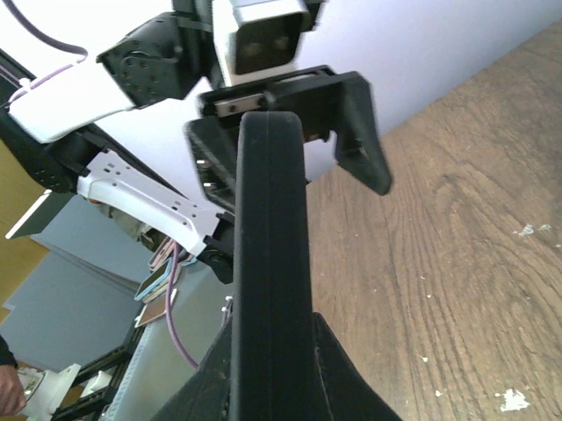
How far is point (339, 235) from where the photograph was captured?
1.822 ft

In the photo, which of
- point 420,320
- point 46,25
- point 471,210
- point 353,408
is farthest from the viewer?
point 46,25

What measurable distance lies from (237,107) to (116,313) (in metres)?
3.589

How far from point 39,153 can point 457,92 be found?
62.9 cm

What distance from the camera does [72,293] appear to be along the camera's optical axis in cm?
313.0

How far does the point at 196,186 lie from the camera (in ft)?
2.876

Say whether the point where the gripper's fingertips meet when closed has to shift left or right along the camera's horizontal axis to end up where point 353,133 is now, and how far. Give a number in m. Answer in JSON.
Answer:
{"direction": "right", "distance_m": 0.049}

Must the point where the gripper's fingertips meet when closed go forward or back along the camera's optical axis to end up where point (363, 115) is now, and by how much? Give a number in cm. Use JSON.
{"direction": "forward", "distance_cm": 12.6}

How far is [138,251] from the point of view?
10.439ft

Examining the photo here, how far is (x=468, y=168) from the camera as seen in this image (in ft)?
1.472

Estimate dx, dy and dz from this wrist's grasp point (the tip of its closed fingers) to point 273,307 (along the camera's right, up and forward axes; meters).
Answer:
(-0.002, 0.019, -0.041)

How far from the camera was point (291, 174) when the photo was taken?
0.065m

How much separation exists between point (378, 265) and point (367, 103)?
0.912 ft

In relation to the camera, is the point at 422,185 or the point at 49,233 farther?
the point at 49,233

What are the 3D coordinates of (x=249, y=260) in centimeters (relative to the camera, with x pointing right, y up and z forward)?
(-0.5, -0.8, 5.6)

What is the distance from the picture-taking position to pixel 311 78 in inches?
9.25

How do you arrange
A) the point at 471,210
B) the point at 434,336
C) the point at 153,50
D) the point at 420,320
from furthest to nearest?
1. the point at 471,210
2. the point at 420,320
3. the point at 434,336
4. the point at 153,50

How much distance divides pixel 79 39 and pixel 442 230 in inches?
28.43

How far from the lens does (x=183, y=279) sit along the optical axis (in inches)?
35.81

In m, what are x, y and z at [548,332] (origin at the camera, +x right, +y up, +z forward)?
(0.217, -0.099, 0.273)

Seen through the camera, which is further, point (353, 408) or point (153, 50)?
point (153, 50)

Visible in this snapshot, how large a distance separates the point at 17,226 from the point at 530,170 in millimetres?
1101

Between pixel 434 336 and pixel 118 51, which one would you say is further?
pixel 434 336

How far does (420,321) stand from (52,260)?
3595 millimetres

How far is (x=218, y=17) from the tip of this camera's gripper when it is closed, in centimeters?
17.2

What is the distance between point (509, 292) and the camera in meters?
0.313

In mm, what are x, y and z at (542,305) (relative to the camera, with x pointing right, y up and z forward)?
(224, -81, 289)
